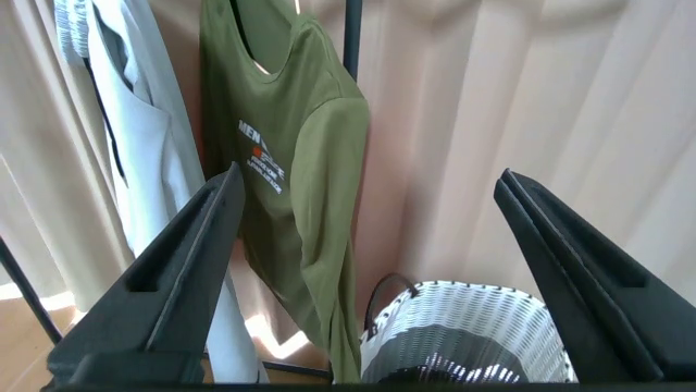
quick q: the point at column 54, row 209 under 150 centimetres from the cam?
yes
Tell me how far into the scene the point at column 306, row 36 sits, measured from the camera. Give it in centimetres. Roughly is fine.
The camera is 30 centimetres from the point at column 306, row 36.
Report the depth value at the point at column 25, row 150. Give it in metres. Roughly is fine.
Around 0.75 metres.
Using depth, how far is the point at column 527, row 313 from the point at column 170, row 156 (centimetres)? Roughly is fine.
About 70 centimetres apart.
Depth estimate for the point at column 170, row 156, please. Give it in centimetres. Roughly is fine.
Roughly 39 centimetres from the viewpoint.
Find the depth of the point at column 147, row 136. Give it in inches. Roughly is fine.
Somewhere near 14 inches.
